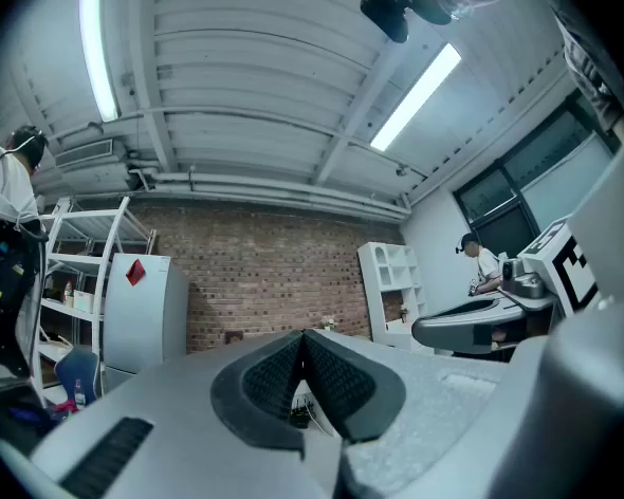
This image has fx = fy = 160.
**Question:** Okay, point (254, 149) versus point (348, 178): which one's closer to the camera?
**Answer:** Point (254, 149).

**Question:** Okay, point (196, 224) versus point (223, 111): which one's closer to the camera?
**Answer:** Point (223, 111).

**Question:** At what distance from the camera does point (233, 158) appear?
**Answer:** 5.6 feet.

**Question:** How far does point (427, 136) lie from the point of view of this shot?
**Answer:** 5.2 feet.

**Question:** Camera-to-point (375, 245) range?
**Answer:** 6.8 feet.

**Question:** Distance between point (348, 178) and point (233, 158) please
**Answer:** 5.4 feet.

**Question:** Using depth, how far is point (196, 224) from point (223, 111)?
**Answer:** 4.3 feet.

